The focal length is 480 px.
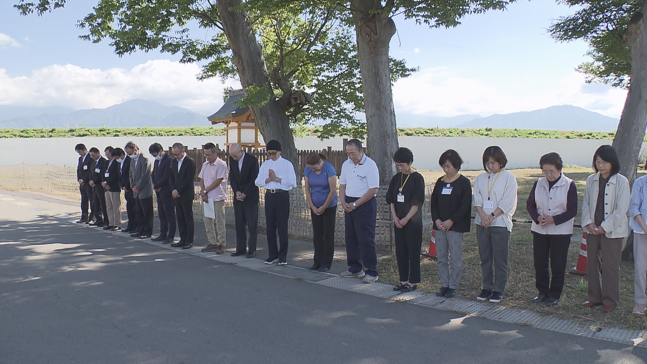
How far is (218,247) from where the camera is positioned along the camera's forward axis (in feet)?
28.7

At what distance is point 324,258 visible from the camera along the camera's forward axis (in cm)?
736

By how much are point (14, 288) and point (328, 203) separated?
4.25 metres

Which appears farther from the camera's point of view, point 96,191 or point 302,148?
point 302,148

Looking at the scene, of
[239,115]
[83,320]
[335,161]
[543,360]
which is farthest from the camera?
[335,161]

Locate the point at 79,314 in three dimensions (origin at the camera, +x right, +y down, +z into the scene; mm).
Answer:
(-2601, 1408, 5141)

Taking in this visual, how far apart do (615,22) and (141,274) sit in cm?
1304

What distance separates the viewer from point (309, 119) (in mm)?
15773

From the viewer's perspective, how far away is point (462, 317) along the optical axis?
16.6ft

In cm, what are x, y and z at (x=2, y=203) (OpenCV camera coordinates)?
(-1125, 76, 1692)

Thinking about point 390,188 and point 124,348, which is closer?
point 124,348

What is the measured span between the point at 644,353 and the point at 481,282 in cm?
239

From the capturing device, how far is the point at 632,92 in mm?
9898

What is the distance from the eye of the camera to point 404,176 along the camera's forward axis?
6.24m

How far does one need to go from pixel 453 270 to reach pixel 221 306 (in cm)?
278

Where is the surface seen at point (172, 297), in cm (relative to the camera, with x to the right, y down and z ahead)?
(-181, 139, 578)

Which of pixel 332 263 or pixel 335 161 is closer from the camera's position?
pixel 332 263

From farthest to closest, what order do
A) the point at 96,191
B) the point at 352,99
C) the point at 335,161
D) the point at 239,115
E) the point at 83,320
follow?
the point at 335,161
the point at 239,115
the point at 352,99
the point at 96,191
the point at 83,320

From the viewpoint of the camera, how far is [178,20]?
13656 millimetres

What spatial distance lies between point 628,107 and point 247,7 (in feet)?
26.9

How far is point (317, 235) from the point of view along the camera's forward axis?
7414 millimetres

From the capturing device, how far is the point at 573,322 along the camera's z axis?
15.9 ft

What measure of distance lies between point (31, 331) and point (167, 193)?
5300mm
